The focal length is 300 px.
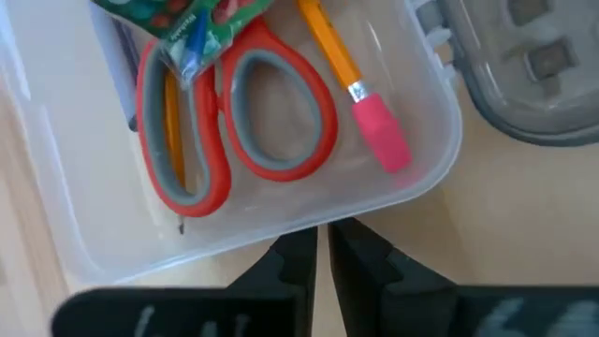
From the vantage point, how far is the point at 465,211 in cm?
10.2

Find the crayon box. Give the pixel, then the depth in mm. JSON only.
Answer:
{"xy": [182, 21], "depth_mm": 104}

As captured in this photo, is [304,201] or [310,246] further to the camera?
[304,201]

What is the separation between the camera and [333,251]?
9.9cm

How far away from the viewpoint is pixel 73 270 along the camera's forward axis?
16.7 cm

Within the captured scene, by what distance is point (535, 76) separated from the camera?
9.5 cm

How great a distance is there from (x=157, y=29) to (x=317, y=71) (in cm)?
5.8

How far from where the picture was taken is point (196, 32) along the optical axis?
105mm

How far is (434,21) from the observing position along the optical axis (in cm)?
10.2

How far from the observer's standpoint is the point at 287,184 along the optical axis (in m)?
0.123

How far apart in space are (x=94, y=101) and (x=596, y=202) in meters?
0.212

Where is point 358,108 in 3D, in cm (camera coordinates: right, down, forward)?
(2.1, -2.1, 10.5)

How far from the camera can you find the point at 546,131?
94mm

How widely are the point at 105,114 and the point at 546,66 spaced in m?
0.186

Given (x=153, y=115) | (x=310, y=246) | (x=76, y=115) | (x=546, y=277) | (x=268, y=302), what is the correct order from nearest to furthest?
(x=268, y=302) < (x=310, y=246) < (x=546, y=277) < (x=153, y=115) < (x=76, y=115)

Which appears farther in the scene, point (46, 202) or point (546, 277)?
point (46, 202)

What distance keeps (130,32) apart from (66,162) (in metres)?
0.082

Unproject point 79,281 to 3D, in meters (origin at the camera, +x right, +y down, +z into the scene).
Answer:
(-0.119, 0.061, 0.165)
